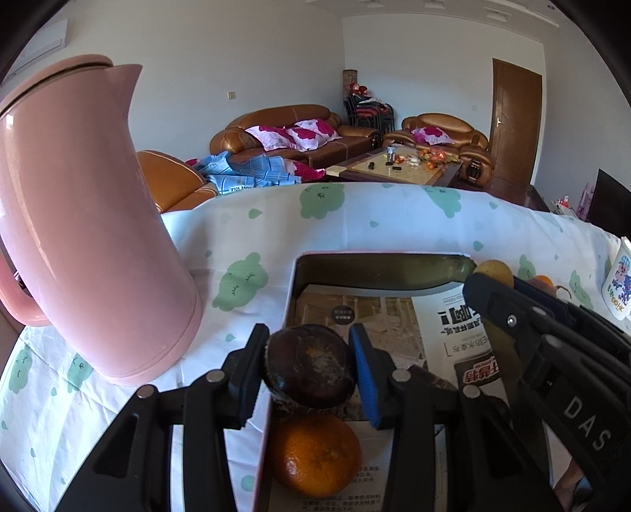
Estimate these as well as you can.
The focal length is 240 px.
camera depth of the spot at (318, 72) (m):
2.805
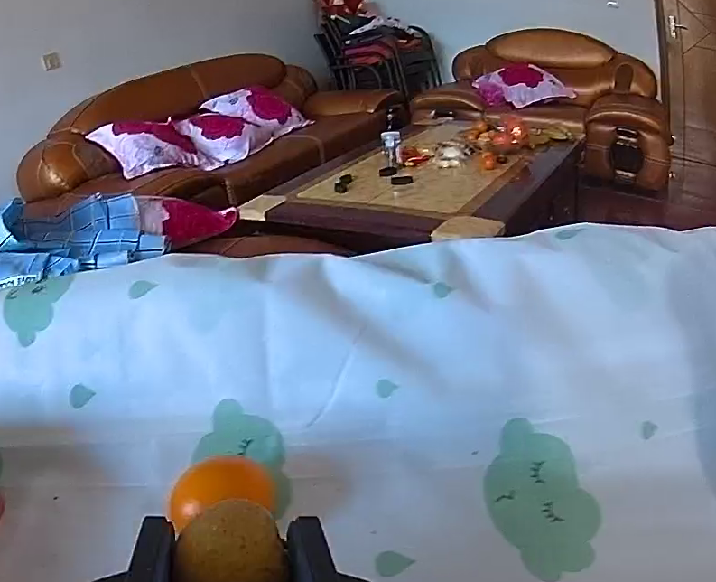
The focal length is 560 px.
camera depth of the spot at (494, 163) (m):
1.745
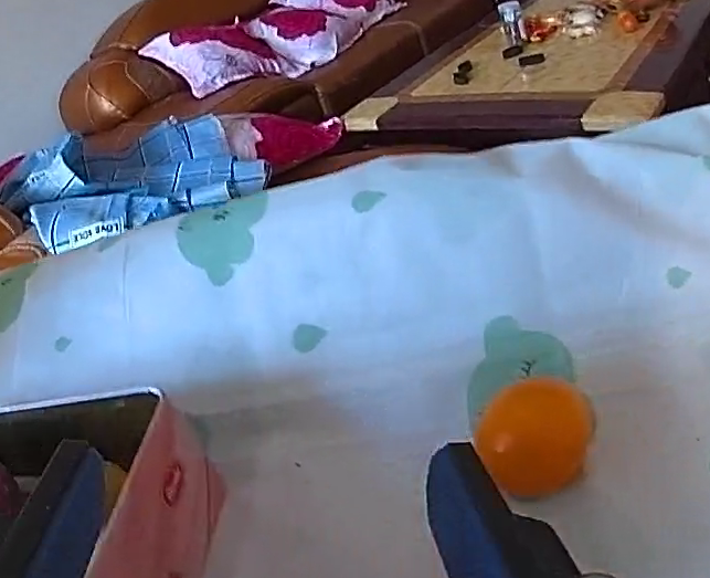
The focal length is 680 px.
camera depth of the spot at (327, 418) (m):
0.253
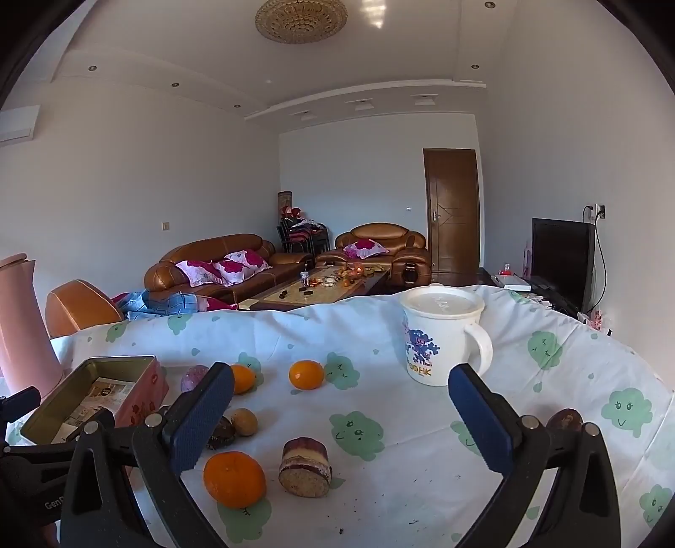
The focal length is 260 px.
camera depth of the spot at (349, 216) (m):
4.315
